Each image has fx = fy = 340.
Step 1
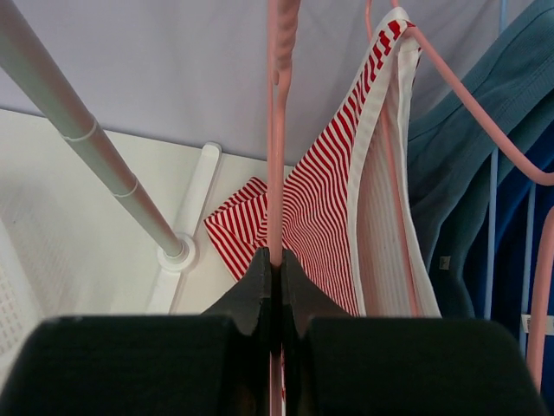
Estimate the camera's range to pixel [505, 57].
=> 0.219 m
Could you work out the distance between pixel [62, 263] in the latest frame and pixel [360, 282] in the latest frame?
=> 0.445 m
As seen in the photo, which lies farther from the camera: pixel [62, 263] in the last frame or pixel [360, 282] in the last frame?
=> Pixel [62, 263] in the last frame
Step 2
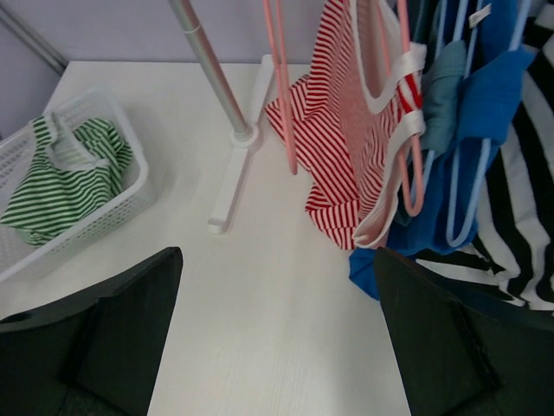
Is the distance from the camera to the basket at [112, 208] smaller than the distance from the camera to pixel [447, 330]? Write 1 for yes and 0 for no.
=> 0
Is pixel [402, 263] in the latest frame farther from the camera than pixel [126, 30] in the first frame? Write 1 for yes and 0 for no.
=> 0
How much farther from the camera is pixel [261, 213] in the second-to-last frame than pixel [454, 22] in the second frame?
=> 0.211 m
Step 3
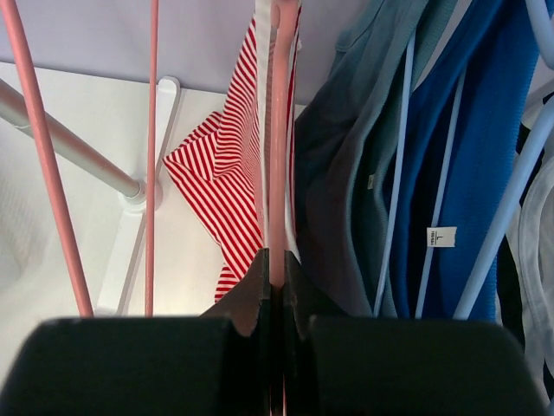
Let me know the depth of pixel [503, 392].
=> 0.029 m
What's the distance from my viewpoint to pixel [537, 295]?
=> 0.256 m
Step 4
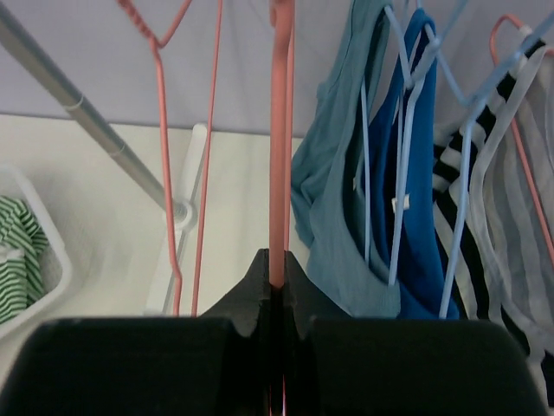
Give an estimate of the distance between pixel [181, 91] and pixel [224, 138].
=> 0.126 m
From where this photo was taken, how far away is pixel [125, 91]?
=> 0.589 m
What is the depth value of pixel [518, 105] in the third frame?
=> 0.160 m
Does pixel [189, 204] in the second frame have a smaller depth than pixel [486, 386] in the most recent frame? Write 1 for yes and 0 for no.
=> 0
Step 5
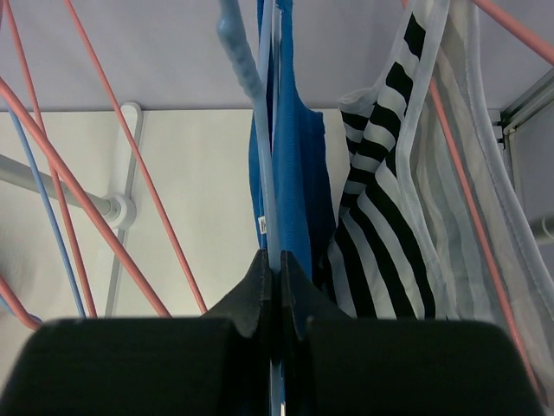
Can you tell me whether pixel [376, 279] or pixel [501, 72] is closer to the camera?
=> Pixel [376, 279]
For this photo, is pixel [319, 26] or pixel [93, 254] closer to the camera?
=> Pixel [319, 26]
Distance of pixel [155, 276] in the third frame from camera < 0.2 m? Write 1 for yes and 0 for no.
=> 0
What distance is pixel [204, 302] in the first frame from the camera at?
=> 0.489 m
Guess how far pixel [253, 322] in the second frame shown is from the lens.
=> 0.511 m
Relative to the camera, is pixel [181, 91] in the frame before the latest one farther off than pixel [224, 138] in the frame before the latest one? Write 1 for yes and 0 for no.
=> 0
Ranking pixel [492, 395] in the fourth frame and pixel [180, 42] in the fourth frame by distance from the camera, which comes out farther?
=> Pixel [180, 42] in the fourth frame
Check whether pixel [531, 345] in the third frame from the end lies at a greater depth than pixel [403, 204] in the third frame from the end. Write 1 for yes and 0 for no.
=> 1
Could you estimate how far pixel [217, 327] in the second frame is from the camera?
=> 0.520 m
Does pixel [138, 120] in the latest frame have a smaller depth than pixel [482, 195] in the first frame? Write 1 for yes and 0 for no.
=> 0
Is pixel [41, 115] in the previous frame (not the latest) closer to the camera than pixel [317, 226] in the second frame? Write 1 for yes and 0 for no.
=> 0
